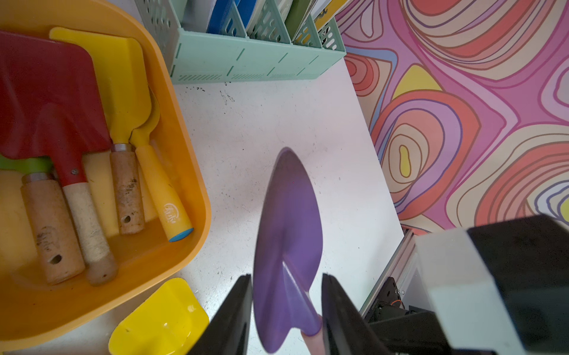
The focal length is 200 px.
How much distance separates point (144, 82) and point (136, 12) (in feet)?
0.385

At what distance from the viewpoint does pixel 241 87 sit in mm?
337

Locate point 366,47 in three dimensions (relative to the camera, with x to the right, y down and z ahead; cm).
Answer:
(23.9, -35.4, 59.0)

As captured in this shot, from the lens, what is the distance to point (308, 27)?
35.4 centimetres

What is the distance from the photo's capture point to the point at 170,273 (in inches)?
6.98

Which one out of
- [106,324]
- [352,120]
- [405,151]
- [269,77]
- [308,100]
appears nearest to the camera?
[106,324]

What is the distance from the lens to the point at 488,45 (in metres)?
0.421

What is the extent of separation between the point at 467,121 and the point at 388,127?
18.0 centimetres

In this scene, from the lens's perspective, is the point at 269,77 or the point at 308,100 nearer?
the point at 269,77

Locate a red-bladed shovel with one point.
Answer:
(46, 101)

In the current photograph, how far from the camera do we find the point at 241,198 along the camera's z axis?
301mm

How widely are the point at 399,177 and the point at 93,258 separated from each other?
2.300 feet

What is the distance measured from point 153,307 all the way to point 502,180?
70.4 cm

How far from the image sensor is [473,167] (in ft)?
1.621

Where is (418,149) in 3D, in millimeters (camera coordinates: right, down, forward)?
(379, -67, 569)

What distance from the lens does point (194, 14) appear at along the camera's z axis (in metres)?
0.252

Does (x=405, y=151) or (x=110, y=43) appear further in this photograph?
(x=405, y=151)

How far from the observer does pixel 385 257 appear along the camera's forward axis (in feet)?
1.705

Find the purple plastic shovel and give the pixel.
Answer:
[289, 221]
